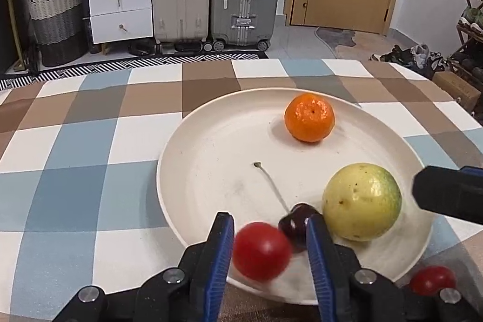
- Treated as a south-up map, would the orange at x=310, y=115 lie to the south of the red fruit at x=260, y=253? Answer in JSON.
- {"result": "yes"}
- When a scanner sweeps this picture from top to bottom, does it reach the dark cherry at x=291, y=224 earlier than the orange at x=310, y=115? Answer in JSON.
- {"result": "no"}
